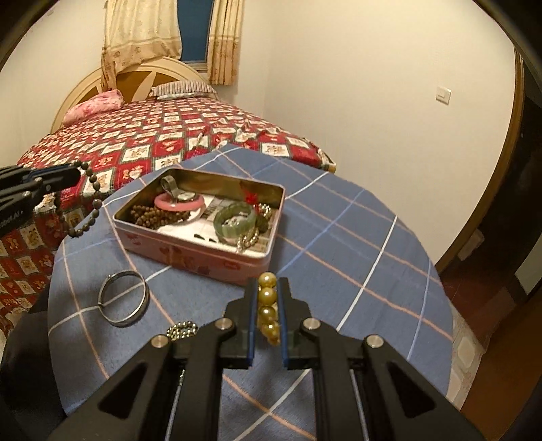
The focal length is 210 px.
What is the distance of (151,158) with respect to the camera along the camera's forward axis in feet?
1.448

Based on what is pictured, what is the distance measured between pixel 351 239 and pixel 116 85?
2425 mm

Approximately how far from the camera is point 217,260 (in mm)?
202

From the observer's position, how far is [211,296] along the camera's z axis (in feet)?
0.676

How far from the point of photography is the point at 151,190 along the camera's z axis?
0.281 meters

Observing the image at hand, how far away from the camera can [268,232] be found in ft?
0.951

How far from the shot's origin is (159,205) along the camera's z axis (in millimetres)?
268

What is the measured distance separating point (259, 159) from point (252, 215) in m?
0.222

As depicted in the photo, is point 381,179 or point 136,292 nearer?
point 136,292

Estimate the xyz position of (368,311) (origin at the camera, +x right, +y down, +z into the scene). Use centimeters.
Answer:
(12.0, 9.3, 20.7)

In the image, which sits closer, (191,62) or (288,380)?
(288,380)

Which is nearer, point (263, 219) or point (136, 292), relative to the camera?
point (136, 292)

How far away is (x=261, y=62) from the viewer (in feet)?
6.185

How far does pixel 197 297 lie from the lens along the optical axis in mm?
203

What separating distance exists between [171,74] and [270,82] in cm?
116.7

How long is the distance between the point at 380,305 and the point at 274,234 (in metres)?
0.156

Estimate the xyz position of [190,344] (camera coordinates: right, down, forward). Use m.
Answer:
(-0.029, 0.044, 0.068)

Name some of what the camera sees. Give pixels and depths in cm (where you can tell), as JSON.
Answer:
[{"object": "tin", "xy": [189, 251], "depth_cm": 20.2}, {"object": "blue checked tablecloth", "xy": [338, 254], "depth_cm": 27.4}, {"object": "silver bangle", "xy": [123, 299]}]
